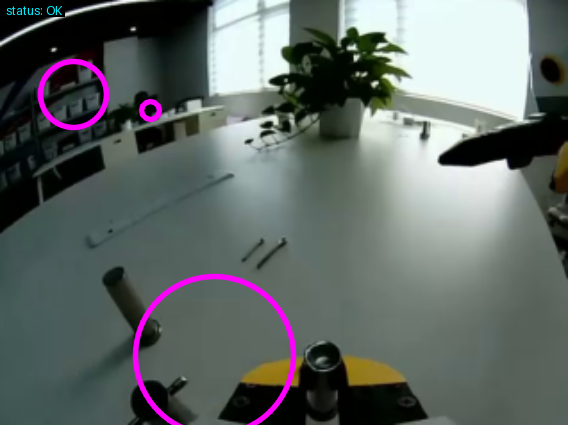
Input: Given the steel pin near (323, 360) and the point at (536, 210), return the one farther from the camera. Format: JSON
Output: {"value": "point at (536, 210)"}
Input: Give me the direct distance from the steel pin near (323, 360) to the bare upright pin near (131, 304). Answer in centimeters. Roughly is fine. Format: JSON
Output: {"value_cm": 14}
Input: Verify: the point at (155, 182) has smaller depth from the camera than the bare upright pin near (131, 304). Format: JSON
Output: {"value": false}
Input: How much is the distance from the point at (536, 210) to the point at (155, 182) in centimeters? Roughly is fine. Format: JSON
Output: {"value_cm": 79}
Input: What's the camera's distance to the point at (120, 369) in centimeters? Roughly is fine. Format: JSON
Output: {"value_cm": 15}
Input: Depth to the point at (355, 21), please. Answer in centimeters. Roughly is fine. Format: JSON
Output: {"value_cm": 204}
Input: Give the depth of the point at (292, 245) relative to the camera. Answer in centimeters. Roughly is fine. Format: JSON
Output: {"value_cm": 28}
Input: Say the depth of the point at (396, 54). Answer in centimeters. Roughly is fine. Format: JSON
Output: {"value_cm": 194}
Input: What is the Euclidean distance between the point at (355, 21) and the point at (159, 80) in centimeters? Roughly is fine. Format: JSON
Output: {"value_cm": 432}
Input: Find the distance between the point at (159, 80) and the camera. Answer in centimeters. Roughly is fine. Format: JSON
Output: {"value_cm": 465}
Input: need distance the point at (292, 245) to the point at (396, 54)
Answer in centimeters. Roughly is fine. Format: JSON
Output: {"value_cm": 246}
